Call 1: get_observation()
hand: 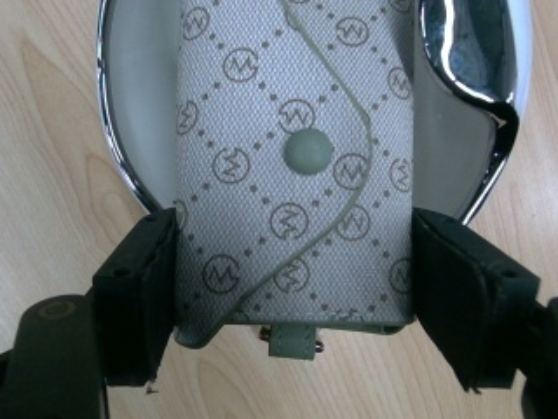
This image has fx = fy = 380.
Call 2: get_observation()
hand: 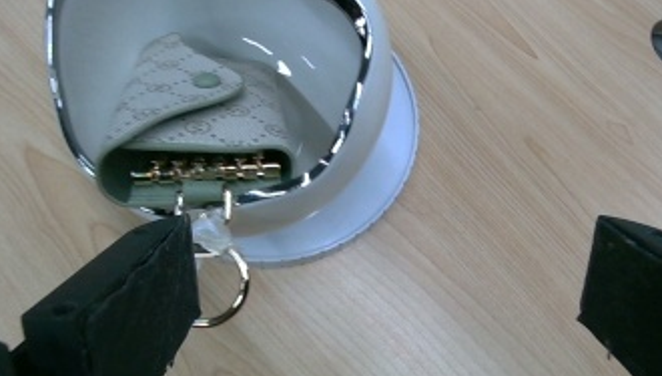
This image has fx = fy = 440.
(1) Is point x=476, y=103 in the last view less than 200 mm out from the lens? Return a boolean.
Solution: false
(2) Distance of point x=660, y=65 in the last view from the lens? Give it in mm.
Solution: 297 mm
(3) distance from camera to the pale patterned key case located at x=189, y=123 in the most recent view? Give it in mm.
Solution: 152 mm
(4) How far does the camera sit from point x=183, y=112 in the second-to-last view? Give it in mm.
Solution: 80 mm
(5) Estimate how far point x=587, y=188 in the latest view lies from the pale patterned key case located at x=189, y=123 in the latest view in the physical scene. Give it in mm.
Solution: 232 mm
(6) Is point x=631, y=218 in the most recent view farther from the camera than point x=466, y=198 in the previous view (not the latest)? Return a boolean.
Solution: true
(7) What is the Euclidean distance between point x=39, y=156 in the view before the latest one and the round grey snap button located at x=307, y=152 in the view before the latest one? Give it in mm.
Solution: 154 mm
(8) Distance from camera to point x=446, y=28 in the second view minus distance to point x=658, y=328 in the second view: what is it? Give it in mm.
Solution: 221 mm
